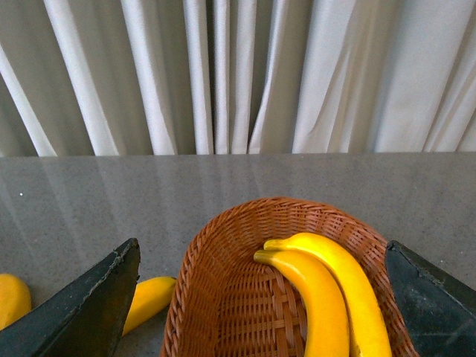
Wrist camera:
Which direction in the camera image, left or right, would you advise sending the gripper so it ends up farther from the banana at pixel (x=328, y=321)?

left

Pushing the banana at pixel (x=328, y=321) leftward: does that bring it nearer the image centre?

yes

